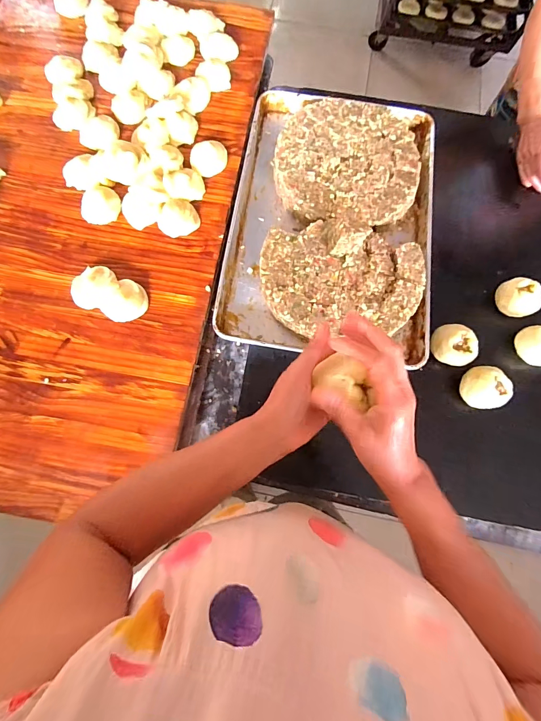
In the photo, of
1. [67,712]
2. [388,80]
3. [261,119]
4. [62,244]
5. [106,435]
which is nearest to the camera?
[67,712]

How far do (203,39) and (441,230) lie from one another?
2.385 feet

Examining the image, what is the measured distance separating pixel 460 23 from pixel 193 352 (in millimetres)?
2200

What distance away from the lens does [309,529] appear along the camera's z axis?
0.33m

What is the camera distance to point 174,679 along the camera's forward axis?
193mm

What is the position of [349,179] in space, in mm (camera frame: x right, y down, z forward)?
(162, -383, 694)

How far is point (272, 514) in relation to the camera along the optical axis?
1.125 ft

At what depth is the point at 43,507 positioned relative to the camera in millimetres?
557

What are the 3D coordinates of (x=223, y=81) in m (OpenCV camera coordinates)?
(-0.112, -0.652, 0.735)

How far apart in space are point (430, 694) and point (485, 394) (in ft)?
1.73

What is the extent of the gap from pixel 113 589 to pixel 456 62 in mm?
2600

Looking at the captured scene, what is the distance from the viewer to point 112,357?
61.7 centimetres

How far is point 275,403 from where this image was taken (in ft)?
1.16

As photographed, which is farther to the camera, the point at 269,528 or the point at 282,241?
the point at 282,241

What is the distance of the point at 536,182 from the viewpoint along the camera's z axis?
2.542 ft

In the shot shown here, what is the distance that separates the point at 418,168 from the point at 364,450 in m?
0.67

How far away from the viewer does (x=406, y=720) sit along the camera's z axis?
222 mm

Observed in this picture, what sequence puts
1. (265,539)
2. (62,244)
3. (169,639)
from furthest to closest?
(62,244)
(265,539)
(169,639)

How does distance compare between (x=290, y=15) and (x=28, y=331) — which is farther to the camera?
(x=290, y=15)

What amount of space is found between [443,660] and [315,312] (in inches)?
18.77

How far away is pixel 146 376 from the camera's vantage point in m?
0.61

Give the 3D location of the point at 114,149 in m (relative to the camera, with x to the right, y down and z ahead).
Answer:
(-0.311, -0.420, 0.625)
